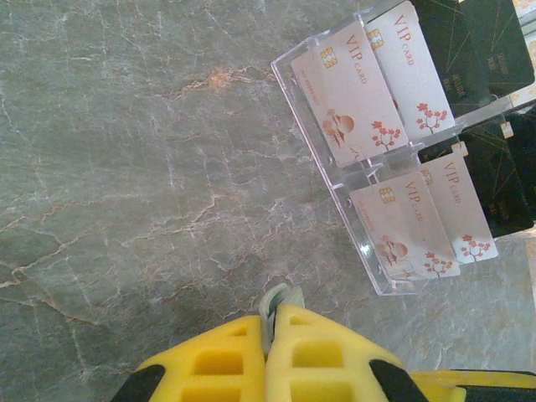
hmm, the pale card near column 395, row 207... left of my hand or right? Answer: Right, judging by the image.
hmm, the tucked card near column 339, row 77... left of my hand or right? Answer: Right, judging by the image.
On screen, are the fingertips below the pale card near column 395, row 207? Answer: Yes.
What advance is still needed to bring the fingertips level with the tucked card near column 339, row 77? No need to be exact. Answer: Approx. 17 cm.
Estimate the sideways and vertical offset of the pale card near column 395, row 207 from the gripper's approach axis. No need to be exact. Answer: Move the gripper 9 cm right and 4 cm down.
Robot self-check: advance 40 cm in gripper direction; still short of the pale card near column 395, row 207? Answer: no
